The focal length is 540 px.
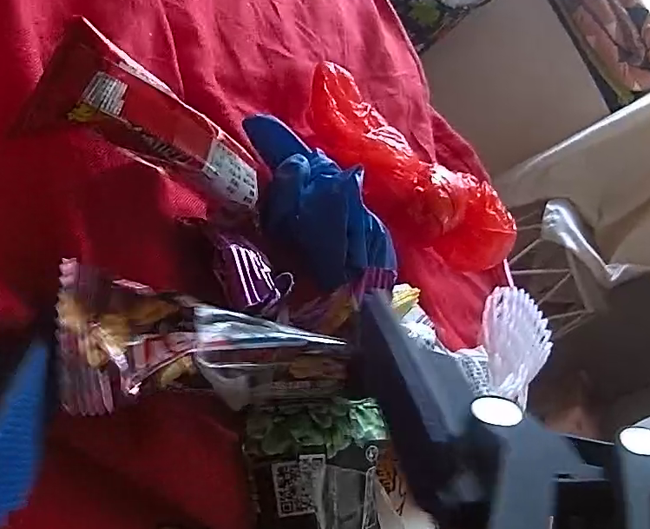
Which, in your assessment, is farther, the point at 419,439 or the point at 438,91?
the point at 438,91

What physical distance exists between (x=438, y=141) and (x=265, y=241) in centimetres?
23.1

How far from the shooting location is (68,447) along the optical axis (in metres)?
0.099

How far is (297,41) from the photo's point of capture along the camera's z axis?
25.8 cm

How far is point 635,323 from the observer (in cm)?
141.7

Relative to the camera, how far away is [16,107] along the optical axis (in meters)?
0.101

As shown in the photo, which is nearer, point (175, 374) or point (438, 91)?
point (175, 374)

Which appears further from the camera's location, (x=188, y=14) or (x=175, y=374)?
(x=188, y=14)

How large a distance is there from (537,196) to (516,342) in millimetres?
1187

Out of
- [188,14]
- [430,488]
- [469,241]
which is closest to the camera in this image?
[430,488]

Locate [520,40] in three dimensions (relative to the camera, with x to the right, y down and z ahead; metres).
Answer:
(0.577, -0.593, 1.345)

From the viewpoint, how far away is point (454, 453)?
0.255ft

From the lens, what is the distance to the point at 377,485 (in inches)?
5.22

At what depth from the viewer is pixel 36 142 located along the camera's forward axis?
10.1 cm

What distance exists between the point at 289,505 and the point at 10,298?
0.253 feet

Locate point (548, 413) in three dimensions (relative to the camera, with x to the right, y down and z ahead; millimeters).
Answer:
(605, 404, 1300)

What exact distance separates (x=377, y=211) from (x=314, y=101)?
5.8 cm

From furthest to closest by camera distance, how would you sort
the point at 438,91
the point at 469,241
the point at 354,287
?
the point at 438,91
the point at 469,241
the point at 354,287

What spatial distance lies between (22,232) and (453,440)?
3.58 inches

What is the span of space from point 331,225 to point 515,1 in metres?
1.445

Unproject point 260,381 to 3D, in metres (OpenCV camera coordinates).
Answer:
(-0.013, 0.026, 0.114)

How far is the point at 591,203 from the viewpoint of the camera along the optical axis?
1.328 metres

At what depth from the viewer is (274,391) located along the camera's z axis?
11.7 cm
